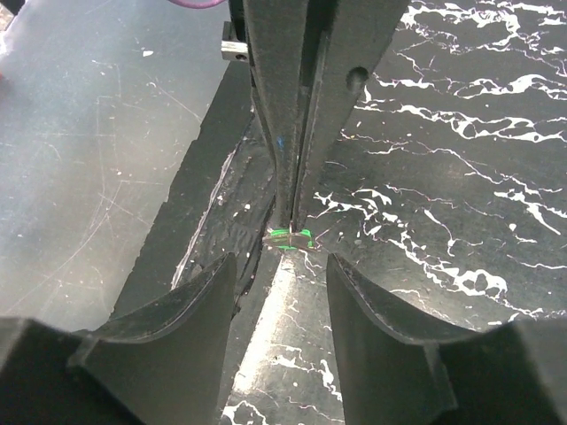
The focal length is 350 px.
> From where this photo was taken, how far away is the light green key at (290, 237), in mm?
Roughly 176 mm.
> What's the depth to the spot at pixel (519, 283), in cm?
Roughly 30.7 cm.
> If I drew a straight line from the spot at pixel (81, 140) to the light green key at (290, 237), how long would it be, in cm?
Roughly 38.7 cm.
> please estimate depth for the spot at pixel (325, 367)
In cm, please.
Roughly 31.5 cm.
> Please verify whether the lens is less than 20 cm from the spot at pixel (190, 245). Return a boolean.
False
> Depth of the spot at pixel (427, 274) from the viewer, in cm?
Roughly 32.3 cm.
